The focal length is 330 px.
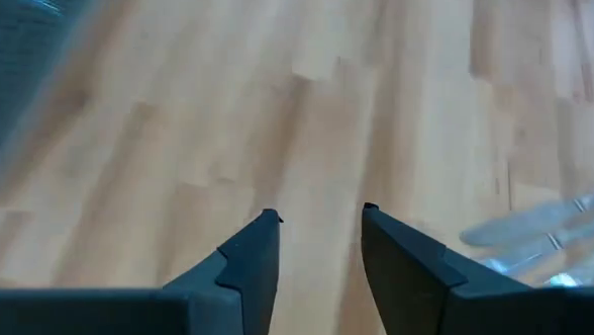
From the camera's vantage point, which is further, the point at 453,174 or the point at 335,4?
the point at 335,4

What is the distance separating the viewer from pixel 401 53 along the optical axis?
350mm

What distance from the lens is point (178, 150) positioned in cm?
29.7

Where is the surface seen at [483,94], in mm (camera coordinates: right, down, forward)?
(192, -75, 336)

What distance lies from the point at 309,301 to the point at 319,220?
0.066 metres

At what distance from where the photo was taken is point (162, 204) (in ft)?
0.916

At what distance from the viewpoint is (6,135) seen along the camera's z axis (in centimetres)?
28.6

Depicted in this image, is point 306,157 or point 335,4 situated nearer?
point 306,157

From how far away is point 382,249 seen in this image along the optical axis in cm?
8.6

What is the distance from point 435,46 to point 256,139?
0.224 meters

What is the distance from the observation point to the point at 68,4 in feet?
1.062

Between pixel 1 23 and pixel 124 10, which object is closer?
pixel 1 23

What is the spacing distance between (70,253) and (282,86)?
0.236 metres

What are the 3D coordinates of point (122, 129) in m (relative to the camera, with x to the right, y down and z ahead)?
(-0.162, -0.036, 0.302)

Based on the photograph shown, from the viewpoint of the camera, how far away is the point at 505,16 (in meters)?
0.382

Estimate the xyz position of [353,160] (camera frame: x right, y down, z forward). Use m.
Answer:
(0.051, -0.006, 0.301)

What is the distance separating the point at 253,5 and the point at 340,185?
8.96 inches

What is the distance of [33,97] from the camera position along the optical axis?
12.06 inches

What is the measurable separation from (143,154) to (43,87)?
0.418ft

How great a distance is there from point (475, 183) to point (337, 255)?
144mm

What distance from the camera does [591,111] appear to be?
0.336m
